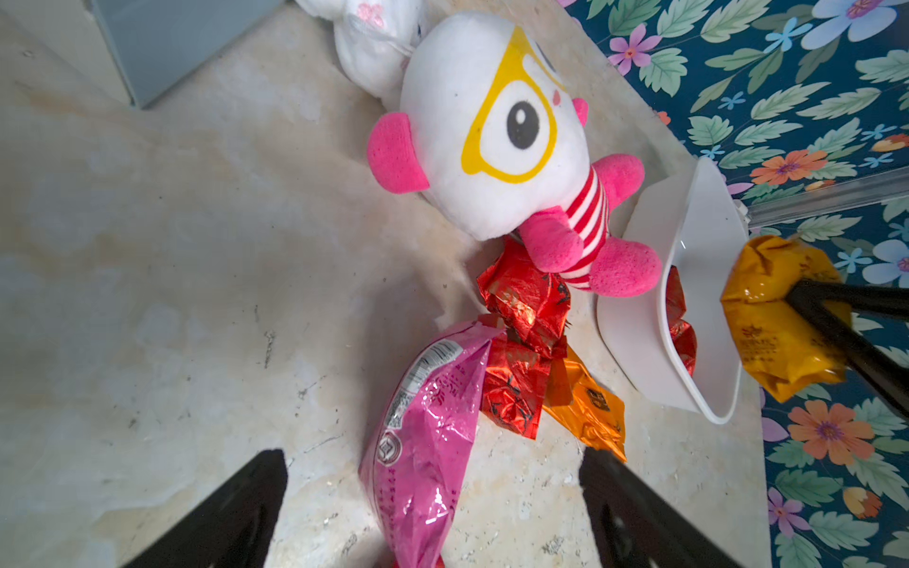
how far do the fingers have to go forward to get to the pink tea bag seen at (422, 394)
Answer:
0.057m
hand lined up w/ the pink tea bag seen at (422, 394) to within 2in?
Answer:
yep
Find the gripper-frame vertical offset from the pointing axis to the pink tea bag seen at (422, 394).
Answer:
down by 0.030m
